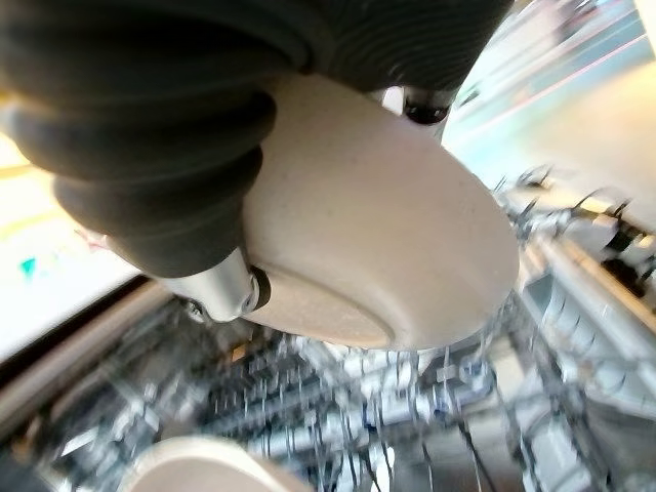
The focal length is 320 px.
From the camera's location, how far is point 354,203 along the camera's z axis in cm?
8.5

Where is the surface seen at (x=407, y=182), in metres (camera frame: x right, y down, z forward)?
(0.025, -0.021, 0.085)

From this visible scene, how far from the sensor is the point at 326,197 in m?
0.08

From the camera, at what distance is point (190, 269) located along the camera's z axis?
0.08 metres

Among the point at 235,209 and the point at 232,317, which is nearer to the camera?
the point at 235,209

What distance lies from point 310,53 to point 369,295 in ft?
0.21

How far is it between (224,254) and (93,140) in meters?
0.04

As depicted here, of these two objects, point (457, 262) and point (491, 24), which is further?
point (457, 262)

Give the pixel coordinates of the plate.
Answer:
(196,466)

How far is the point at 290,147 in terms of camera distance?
0.08 meters

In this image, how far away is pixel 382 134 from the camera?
0.260 feet

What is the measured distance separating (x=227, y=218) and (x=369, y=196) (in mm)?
37

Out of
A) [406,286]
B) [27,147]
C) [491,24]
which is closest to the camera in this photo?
[27,147]

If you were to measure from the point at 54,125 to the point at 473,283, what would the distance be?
112 millimetres

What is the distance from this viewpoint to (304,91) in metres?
0.07

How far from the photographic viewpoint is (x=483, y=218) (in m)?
0.10

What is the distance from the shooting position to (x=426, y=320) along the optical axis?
0.11 metres

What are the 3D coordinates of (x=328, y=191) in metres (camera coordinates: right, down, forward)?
(0.004, -0.018, 0.083)
